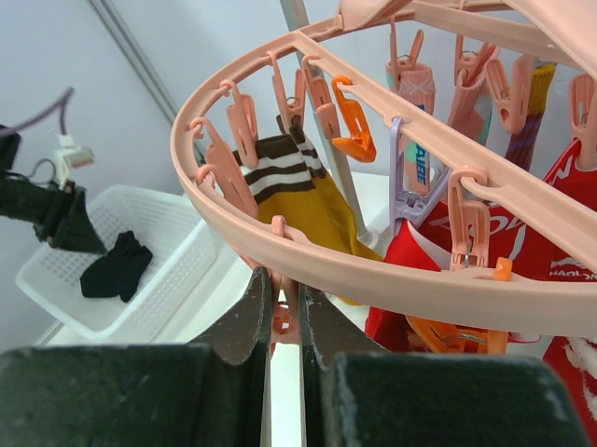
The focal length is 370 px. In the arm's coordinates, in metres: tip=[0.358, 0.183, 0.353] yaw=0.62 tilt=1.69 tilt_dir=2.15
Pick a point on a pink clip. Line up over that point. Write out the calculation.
Pink clip: at (467, 213)
Where the gripper would land: (289, 276)
Gap right in the image ≈ 0.073 m
Gap up in the image ≈ 0.012 m
Image right, in the arm's axes = (cos(yaw), sin(yaw)) = (cos(0.62), sin(0.62)) = (0.814, 0.581)
Image up, in the arm's axes = (-sin(yaw), cos(yaw)) = (-0.581, 0.814)
Move = gap right × image right + gap up × image up = 0.073 × (0.814, 0.581) + 0.012 × (-0.581, 0.814) = (0.052, 0.052) m
New position = tip + move = (0.358, 0.183) + (0.052, 0.052) = (0.410, 0.235) m
Length of the move = √(0.052² + 0.052²) = 0.074 m
Lined up to begin with (within 0.02 m)? 0.074 ≥ 0.02, so no
